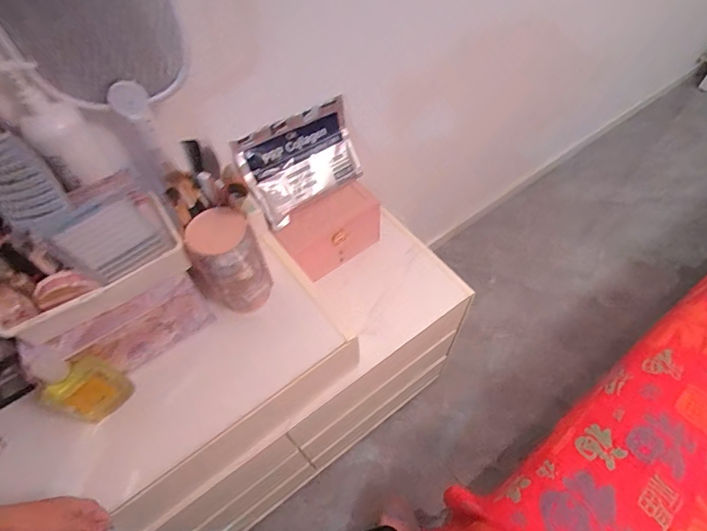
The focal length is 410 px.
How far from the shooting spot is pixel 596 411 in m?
0.822

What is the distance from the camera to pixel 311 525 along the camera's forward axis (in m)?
1.207

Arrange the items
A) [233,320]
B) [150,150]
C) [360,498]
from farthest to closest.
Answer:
[360,498] → [233,320] → [150,150]

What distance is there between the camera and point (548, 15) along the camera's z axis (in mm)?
1499

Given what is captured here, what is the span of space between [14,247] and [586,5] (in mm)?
1902

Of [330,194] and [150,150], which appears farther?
[330,194]

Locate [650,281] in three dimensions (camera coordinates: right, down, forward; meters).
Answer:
(1.196, 0.066, 1.641)

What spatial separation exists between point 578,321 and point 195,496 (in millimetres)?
1426

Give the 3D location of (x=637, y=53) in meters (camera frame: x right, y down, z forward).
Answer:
(1.230, -0.917, 1.760)

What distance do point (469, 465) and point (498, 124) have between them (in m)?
1.278

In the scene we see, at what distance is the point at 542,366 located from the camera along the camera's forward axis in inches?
57.83

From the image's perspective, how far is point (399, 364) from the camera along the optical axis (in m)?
0.952

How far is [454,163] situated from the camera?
1.595m

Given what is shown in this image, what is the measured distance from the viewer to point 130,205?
1.739 ft

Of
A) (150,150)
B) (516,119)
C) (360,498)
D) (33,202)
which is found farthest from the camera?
(516,119)

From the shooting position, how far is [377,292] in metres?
0.930

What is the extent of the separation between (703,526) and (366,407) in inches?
26.34

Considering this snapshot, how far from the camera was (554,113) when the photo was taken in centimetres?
180.1

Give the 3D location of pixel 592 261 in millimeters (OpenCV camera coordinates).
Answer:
(984, -16, 1678)

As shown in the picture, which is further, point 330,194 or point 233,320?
point 330,194

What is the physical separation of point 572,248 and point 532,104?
2.055ft

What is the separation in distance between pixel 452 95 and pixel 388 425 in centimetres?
114.6
